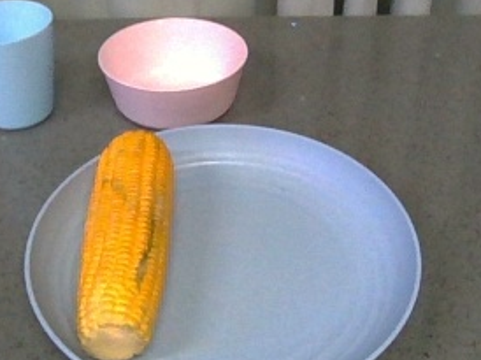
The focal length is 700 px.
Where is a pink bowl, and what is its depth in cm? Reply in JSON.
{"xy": [171, 69], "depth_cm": 60.2}
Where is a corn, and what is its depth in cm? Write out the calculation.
Pixel: (125, 253)
Edge pixels: (84, 241), (168, 250)
Apparent size = sqrt((168 - 84)^2 + (250 - 241)^2) = 84 px
Actual size ≈ 4.6 cm
Depth = focal length * actual size / apparent size = 700 * 4.6 / 84 = 38.3 cm
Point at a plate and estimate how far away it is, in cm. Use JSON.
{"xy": [292, 280], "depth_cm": 40.5}
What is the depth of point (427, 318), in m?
0.387
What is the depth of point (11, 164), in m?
0.510
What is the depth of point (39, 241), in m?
0.402
